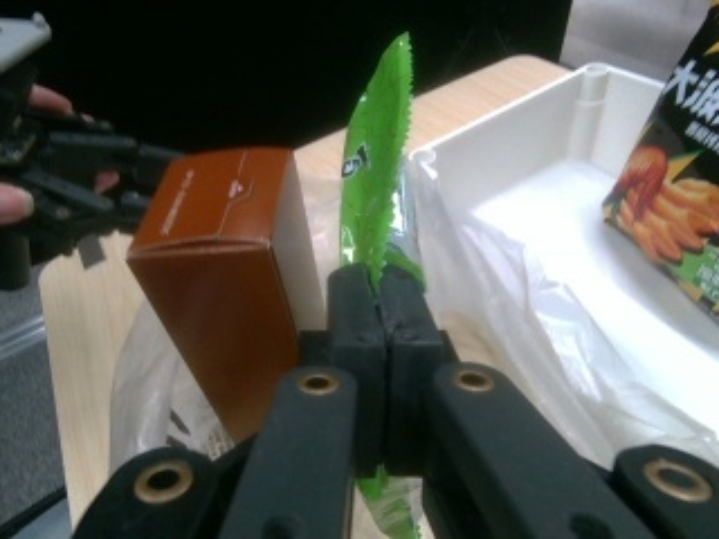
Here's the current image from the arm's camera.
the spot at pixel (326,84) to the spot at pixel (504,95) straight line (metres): 0.91
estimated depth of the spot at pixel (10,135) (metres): 0.23
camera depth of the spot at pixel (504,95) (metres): 0.55
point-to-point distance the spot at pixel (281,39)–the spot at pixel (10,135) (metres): 1.11
